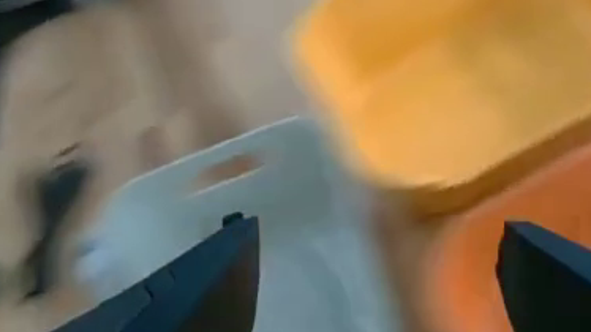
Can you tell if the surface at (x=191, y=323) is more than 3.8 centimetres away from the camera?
Yes

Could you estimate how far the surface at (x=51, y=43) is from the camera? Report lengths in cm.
54.5 centimetres

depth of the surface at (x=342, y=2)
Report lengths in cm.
31.1 centimetres

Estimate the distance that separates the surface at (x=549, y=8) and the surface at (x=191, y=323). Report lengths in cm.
35.8 centimetres

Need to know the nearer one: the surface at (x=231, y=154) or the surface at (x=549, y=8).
The surface at (x=231, y=154)

